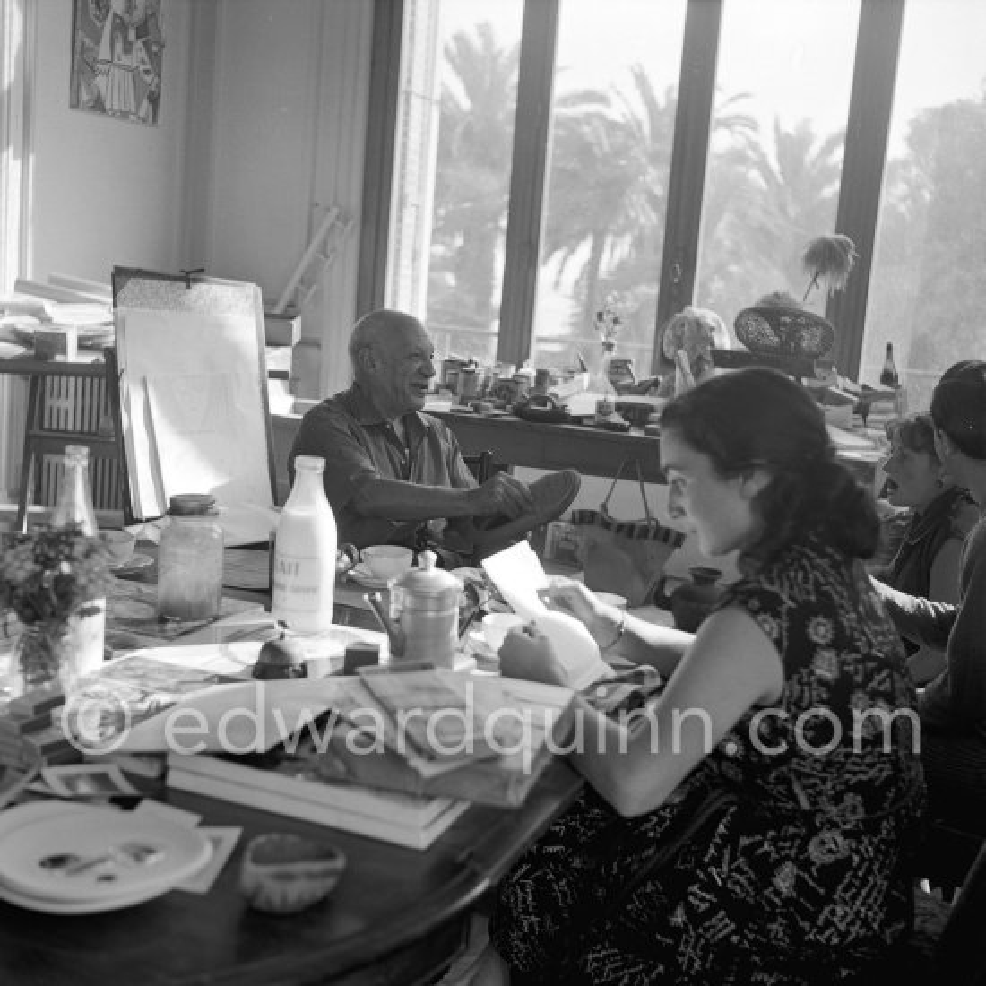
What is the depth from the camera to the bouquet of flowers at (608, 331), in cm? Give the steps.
Edge pixels: (610, 302), (604, 352)
True size across the line of sight ≈ 20.6 cm
Apparent size = √((610 - 604)² + (352 - 302)²) = 50 px
Focal length ≈ 1240 px
Depth = focal length · true size / apparent size = 1240 · 20.6 / 50 = 510.9 cm
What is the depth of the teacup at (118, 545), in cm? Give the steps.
Edge pixels: (102, 541), (136, 541)
True size across the line of sight ≈ 6.0 cm
Apparent size = 136 - 102 = 34 px
Depth = focal length · true size / apparent size = 1240 · 6.0 / 34 = 218.8 cm
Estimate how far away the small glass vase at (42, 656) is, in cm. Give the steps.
Edge pixels: (19, 623), (19, 697)
True size across the line of sight ≈ 8.1 cm
Apparent size = 697 - 623 = 74 px
Depth = focal length · true size / apparent size = 1240 · 8.1 / 74 = 135.7 cm
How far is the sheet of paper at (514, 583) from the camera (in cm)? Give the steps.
Edge pixels: (504, 548), (538, 616)
True size across the line of sight ≈ 11.1 cm
Apparent size = √((538 - 504)² + (616 - 548)²) = 76 px
Depth = focal length · true size / apparent size = 1240 · 11.1 / 76 = 181.1 cm
